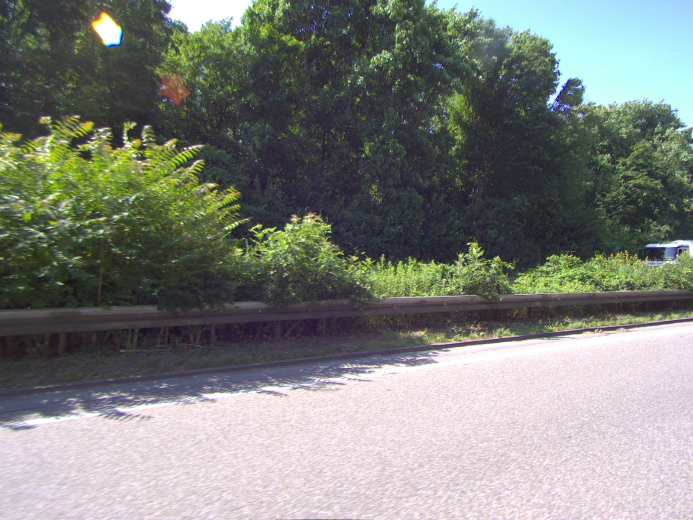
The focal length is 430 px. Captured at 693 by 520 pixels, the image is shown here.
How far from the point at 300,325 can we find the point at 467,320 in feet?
12.8

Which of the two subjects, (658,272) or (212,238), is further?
(658,272)

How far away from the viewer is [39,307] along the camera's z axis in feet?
16.6

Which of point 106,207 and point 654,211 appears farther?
point 654,211

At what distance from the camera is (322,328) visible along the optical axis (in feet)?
25.3

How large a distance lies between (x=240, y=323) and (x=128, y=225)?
2.68 metres

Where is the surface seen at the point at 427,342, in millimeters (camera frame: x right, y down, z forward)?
(1465, 1440, 7799)

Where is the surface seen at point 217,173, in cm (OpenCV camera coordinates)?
(-686, -440, 2233)

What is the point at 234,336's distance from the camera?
693cm

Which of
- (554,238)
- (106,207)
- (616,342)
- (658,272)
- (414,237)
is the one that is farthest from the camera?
(554,238)

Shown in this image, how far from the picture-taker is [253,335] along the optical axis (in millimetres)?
7088

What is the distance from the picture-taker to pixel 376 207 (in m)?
30.3

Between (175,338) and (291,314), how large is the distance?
1.82 m

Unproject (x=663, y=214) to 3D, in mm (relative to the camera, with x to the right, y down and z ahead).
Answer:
(36362, -5026, 50893)

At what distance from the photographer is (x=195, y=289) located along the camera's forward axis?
6.13 m

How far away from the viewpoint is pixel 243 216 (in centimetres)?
645

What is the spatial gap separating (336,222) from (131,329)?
72.3 ft

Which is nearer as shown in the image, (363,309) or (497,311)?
(363,309)

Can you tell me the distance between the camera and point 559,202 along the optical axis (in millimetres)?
41231

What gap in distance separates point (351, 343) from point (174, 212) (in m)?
3.44

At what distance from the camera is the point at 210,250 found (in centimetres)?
664

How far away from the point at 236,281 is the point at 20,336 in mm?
2805

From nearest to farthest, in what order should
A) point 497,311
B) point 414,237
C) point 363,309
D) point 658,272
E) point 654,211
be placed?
1. point 363,309
2. point 497,311
3. point 658,272
4. point 414,237
5. point 654,211
